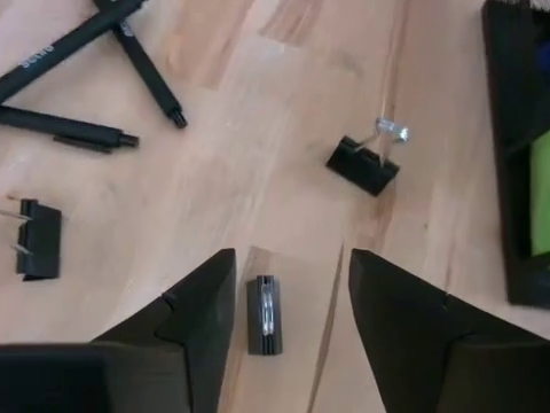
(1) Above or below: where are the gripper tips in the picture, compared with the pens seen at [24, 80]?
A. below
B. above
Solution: A. below
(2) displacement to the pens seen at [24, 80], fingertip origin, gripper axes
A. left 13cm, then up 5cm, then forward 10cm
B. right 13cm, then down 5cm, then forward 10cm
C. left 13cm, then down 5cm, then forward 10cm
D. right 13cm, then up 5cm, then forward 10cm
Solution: A. left 13cm, then up 5cm, then forward 10cm
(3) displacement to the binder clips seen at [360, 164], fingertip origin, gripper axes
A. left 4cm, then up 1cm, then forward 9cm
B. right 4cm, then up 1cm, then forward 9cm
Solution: B. right 4cm, then up 1cm, then forward 9cm
